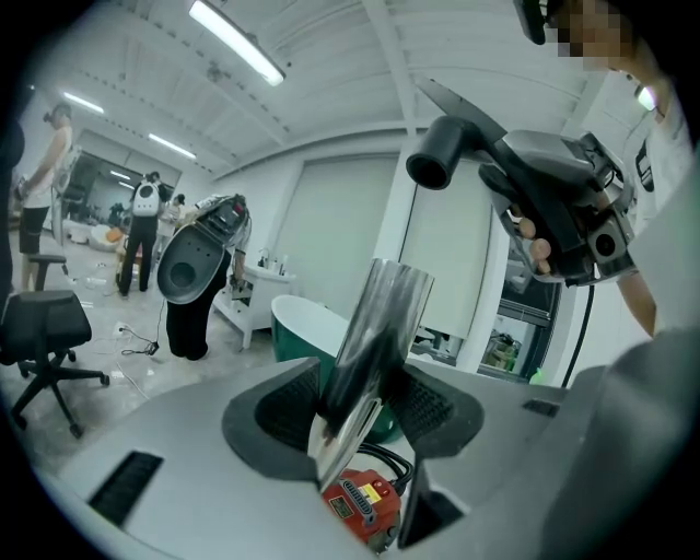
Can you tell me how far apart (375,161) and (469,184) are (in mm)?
1156

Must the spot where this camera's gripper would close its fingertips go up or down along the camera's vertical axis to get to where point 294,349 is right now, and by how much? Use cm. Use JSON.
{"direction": "down", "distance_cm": 34.5}

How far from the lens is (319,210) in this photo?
2056mm

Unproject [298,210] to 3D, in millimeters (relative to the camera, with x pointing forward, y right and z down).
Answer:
(2215, -781, -947)

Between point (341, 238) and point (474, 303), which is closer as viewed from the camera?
point (474, 303)

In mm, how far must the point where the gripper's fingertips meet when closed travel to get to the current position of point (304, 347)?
817

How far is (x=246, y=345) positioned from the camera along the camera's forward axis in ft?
4.609

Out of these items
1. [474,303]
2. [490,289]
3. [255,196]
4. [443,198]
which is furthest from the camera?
[255,196]

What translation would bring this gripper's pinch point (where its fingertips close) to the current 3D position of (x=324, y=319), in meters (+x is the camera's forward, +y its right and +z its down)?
(1.279, -0.252, 0.322)

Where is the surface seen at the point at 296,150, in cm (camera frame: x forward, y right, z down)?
(227.1, -92.0, -209.1)

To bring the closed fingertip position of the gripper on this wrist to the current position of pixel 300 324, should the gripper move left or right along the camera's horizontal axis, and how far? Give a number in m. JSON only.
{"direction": "left", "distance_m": 0.420}

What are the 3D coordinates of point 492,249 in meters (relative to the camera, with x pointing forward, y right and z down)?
(1.163, 1.203, -0.229)

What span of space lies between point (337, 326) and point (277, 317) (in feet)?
2.010

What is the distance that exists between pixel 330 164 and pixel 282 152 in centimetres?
115.6

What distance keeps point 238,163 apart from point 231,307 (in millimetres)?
3488

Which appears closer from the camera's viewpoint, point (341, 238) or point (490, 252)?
point (490, 252)

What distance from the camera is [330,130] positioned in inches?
71.21

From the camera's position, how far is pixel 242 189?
274.5 centimetres

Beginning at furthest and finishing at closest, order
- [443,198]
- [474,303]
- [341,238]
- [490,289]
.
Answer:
[341,238], [443,198], [474,303], [490,289]

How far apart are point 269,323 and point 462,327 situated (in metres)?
1.881

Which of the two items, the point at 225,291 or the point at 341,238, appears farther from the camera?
the point at 341,238

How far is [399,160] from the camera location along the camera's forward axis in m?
1.529

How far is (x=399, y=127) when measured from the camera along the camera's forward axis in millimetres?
1461

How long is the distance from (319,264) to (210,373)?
1.502m

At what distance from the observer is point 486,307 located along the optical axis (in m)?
1.073

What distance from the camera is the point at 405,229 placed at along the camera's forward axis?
152.8 centimetres

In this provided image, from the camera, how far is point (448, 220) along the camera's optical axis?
4.670 feet
